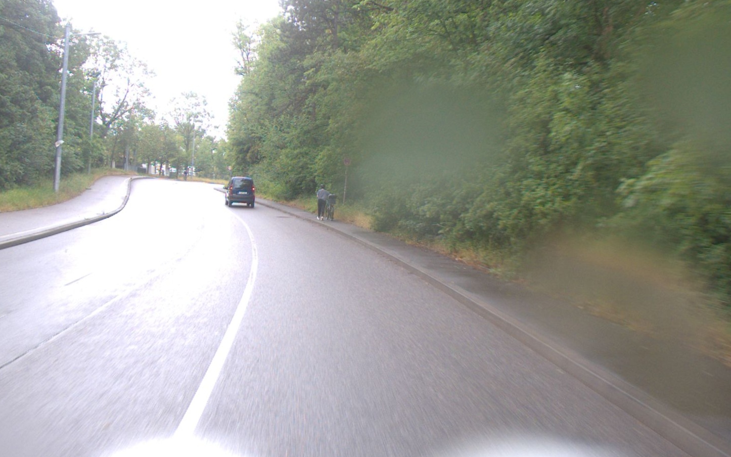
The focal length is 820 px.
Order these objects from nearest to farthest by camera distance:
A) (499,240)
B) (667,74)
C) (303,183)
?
(667,74), (499,240), (303,183)

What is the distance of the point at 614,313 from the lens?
10008 mm

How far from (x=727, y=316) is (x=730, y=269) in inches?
56.1

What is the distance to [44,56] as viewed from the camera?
63182 mm

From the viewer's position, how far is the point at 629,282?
1035 centimetres

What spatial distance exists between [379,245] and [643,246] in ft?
36.2

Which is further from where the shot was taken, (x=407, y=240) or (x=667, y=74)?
(x=407, y=240)

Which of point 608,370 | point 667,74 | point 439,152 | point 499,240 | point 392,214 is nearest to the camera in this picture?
point 608,370

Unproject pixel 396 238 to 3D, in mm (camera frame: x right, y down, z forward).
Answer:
(891, 276, 23934)

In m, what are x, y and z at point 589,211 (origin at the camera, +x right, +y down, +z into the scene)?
(3.45, -0.26, 12.66)

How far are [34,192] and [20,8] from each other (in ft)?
40.8

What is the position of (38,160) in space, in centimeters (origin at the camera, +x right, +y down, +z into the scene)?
(-1722, -342, 4241)

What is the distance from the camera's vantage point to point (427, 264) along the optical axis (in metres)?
16.3

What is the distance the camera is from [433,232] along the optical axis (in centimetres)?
2228

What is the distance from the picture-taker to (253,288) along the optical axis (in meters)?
13.1

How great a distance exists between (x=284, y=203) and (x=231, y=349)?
1778 inches

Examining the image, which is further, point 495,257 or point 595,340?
point 495,257

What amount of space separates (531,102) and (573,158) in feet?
7.82

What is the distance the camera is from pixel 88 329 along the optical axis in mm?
9195

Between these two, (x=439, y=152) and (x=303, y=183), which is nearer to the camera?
(x=439, y=152)

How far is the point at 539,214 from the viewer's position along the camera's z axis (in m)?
13.4

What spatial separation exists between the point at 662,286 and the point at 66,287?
8.66 m

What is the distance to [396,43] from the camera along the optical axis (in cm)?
2481
